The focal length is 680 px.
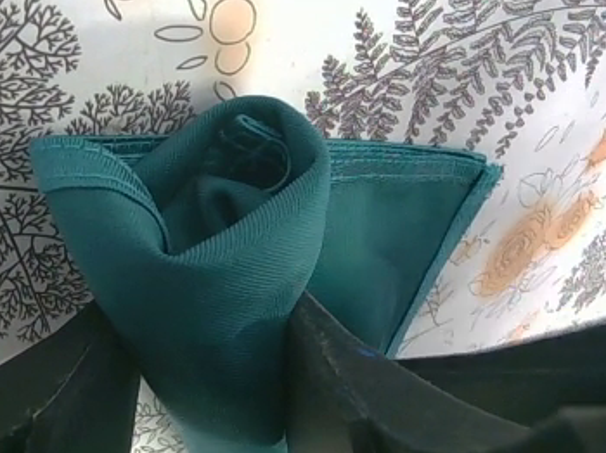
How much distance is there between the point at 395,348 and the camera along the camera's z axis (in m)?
0.247

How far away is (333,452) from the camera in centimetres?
8.2

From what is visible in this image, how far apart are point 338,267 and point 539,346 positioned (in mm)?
60

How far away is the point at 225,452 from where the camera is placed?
5.69 inches

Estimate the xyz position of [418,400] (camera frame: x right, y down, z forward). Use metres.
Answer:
(0.014, 0.021, 0.085)

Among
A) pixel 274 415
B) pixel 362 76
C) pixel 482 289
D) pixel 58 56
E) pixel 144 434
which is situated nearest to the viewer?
pixel 58 56

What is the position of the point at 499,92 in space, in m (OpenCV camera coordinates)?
(0.058, -0.040, 0.209)

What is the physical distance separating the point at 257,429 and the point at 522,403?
0.310ft

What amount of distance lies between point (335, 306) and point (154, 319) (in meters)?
0.094

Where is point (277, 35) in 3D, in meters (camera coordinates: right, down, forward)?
(-0.005, -0.039, 0.137)

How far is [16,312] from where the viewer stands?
0.129 m

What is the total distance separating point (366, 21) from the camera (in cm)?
15.3

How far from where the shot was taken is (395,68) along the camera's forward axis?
0.168 metres

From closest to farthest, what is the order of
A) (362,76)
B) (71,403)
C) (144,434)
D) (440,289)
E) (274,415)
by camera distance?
(71,403) → (274,415) → (362,76) → (144,434) → (440,289)

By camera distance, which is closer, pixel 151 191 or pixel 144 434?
pixel 151 191

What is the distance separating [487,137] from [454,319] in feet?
0.302

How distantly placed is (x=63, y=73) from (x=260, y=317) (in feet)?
0.176

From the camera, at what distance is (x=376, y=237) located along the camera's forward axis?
20.3 centimetres

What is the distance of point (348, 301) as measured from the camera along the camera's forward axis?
0.670 ft

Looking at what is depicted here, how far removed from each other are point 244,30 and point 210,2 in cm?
1.1

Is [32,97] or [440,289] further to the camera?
[440,289]

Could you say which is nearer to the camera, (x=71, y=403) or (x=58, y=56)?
(x=71, y=403)

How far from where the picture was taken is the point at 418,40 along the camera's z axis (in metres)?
0.169
